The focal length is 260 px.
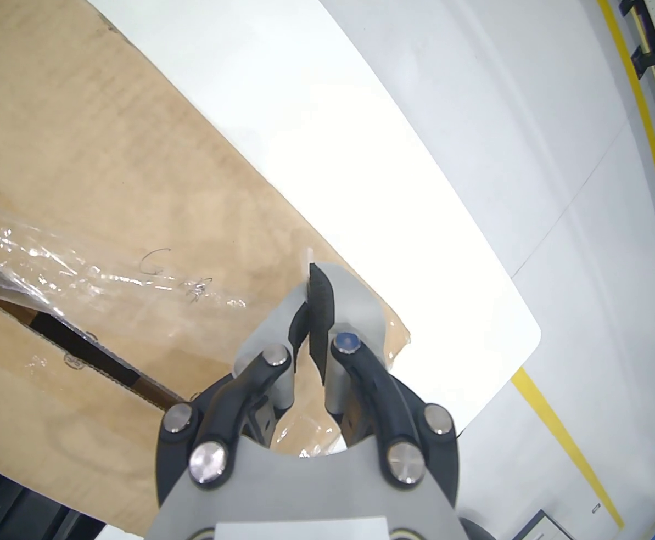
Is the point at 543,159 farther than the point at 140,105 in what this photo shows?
Yes

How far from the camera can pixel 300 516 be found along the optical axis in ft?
0.162

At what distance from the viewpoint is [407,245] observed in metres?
0.364

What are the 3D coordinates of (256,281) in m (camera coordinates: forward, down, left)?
(0.151, 0.007, 0.041)

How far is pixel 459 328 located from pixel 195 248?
16.19 inches

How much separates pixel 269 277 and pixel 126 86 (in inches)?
4.59

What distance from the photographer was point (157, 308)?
13.5 centimetres

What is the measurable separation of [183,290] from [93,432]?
0.090 meters

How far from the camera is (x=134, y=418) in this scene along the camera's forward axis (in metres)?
0.135

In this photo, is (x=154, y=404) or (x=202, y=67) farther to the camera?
(x=202, y=67)

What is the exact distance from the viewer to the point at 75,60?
10.6 centimetres

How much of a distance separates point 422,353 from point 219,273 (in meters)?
0.358

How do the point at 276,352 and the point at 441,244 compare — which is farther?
the point at 441,244

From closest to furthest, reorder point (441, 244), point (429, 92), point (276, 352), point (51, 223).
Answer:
point (276, 352)
point (51, 223)
point (441, 244)
point (429, 92)

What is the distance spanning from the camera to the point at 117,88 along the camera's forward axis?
0.372ft

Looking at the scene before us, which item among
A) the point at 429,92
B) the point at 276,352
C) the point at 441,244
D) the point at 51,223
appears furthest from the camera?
the point at 429,92

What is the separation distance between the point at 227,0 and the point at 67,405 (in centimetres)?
36.1

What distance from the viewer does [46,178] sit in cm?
11.1

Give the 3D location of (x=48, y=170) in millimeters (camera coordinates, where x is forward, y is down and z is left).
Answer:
(110, -45, 129)

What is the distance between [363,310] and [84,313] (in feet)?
0.442

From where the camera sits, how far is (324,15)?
274 mm

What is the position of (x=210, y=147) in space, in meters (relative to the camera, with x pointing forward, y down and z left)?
(0.130, -0.061, 0.059)

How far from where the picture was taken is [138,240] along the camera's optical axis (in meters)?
0.128
